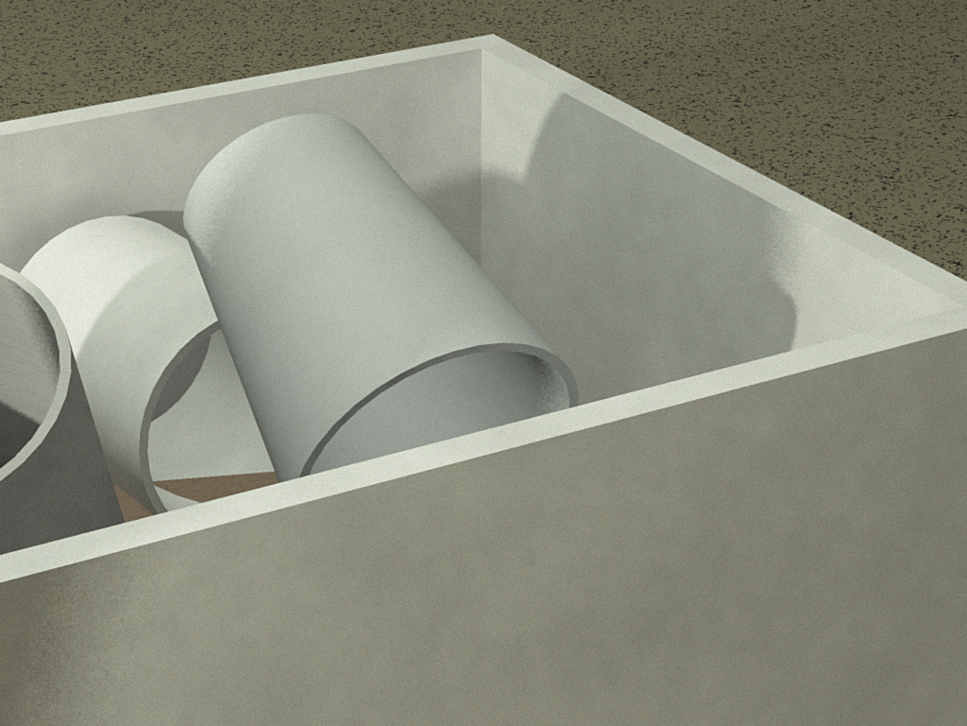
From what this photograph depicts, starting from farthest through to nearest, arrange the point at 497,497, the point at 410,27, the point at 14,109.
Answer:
1. the point at 410,27
2. the point at 14,109
3. the point at 497,497

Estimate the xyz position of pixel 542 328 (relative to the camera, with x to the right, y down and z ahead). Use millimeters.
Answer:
(22, -13, 989)

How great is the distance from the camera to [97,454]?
73.6cm

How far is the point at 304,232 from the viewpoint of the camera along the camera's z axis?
29.80 inches

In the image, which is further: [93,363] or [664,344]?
[664,344]

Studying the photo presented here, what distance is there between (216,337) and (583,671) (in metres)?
0.265

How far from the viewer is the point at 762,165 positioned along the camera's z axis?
1.498 meters

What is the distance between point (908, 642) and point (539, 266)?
0.247 meters

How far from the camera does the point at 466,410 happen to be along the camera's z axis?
0.798 metres

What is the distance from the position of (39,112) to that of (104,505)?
870mm

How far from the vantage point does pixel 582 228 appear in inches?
37.34

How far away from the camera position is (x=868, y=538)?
0.766 m

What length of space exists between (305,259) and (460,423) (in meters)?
0.080

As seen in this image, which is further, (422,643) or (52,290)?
(52,290)

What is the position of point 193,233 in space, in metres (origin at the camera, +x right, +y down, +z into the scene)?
(-0.086, -0.038, 0.795)

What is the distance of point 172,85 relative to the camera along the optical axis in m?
1.622

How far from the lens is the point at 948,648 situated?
80.1 cm
